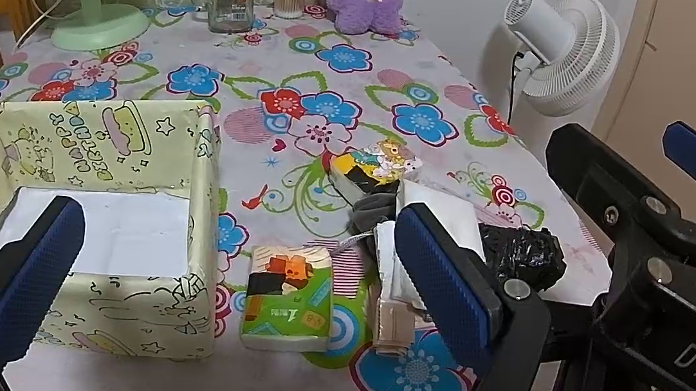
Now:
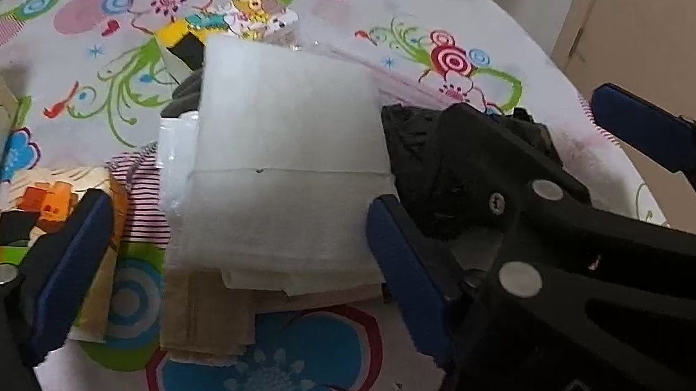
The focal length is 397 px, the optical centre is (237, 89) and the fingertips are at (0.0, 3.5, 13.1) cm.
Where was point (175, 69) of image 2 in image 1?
[344, 188]
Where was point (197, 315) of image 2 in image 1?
[397, 326]
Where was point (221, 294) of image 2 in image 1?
[408, 315]
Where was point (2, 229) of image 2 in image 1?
[255, 284]
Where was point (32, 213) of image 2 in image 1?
[279, 274]
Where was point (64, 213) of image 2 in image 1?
[303, 274]
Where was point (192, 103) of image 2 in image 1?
[379, 214]
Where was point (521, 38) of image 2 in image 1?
[547, 182]
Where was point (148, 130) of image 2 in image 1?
[329, 227]
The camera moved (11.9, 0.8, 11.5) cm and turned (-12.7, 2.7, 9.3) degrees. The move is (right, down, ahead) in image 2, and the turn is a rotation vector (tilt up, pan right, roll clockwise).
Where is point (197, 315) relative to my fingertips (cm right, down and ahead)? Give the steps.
Same point in image 1: (397, 326)
Lens distortion: too large to triangulate
Depth by eye ≈ 11.3 cm
Right of the camera ≈ -1.3 cm
Down from the camera ≈ 7.3 cm
Offset = (right, down, depth) − fingertips = (-1.3, 7.3, 11.3) − (0.0, 3.5, 13.1) = (-1.3, 3.8, -1.8) cm
Between the fingers? no
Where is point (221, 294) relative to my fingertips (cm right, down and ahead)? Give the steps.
Same point in image 1: (408, 315)
Lens distortion: too large to triangulate
Depth by eye ≈ 11.8 cm
Right of the camera ≈ -0.5 cm
Down from the camera ≈ 6.7 cm
Offset = (right, down, depth) − fingertips = (-0.5, 6.7, 11.8) − (0.0, 3.5, 13.1) = (-0.5, 3.2, -1.3) cm
Between the fingers? no
